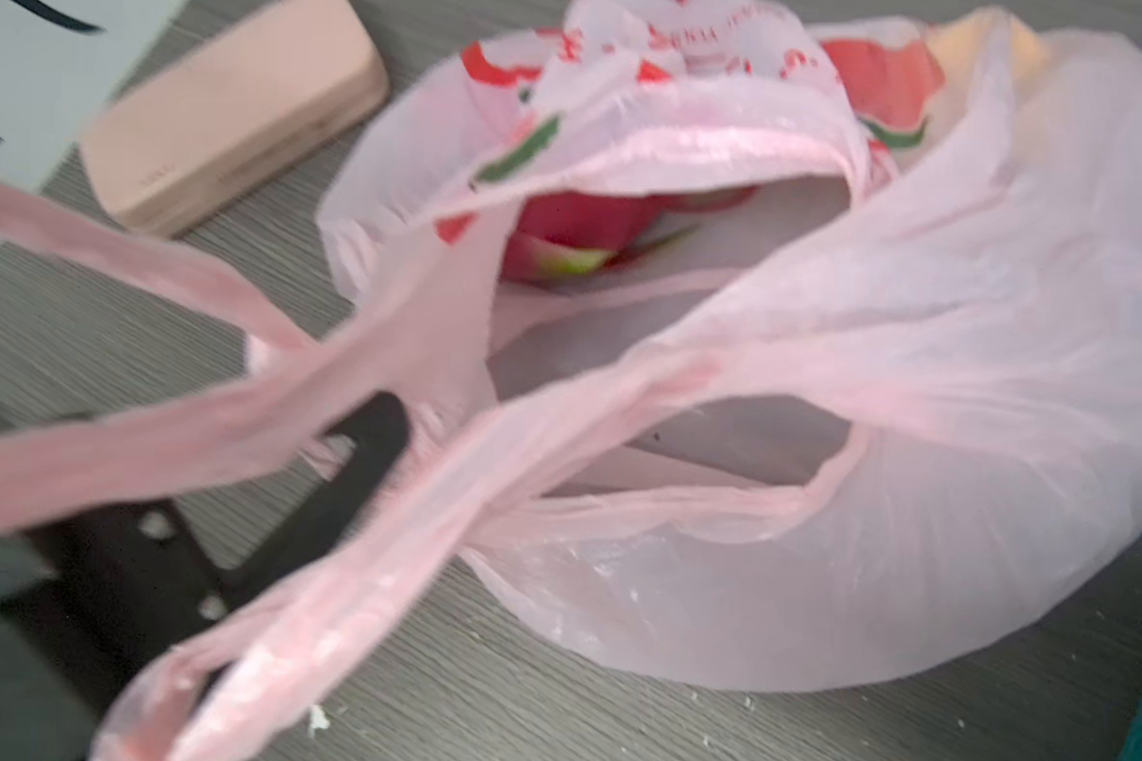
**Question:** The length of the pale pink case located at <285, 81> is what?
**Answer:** approx. 6.4 in

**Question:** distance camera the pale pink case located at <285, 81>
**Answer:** approx. 13.6 in

